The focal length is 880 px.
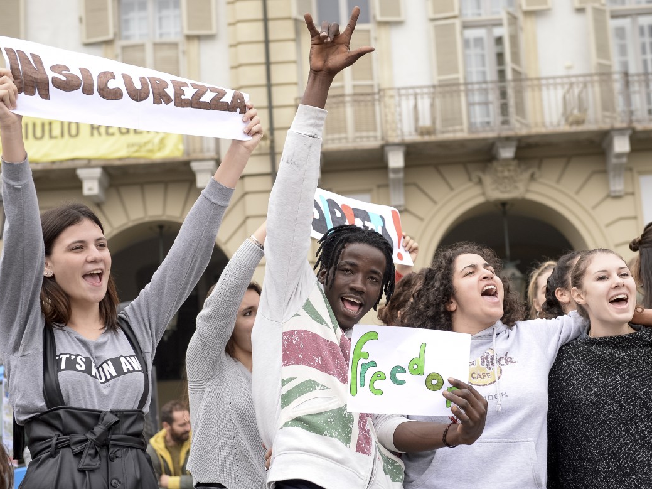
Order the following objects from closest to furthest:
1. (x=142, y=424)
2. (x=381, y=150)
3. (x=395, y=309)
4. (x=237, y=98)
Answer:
(x=142, y=424) → (x=237, y=98) → (x=395, y=309) → (x=381, y=150)

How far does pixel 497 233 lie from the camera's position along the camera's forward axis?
57.4ft

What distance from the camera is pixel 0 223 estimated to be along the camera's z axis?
10.5 metres

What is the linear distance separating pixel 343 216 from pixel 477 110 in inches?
413

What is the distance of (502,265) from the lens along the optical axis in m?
4.03

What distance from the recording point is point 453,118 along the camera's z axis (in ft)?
47.5

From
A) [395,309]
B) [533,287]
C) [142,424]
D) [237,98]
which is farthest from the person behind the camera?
[533,287]

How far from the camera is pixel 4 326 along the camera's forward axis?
2.88 metres

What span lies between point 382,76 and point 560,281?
435 inches

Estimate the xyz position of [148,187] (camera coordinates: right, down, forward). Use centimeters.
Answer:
(-300, -96, 1496)

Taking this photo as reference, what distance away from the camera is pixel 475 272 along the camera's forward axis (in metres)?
3.67

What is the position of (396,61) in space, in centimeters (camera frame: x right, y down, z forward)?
(118, -306, 1483)

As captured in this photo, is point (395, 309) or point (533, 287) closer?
point (395, 309)

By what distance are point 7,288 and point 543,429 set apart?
199 cm

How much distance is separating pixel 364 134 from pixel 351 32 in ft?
38.4

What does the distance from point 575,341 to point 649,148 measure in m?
11.8

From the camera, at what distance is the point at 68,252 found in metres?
3.09

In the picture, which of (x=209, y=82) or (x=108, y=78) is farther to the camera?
(x=209, y=82)

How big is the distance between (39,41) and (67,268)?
13056mm

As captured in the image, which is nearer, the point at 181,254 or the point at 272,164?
the point at 181,254

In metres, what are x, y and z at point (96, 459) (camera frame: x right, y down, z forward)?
(-0.72, 0.67, 2.78)

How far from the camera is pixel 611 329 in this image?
141 inches

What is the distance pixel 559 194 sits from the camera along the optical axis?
571 inches
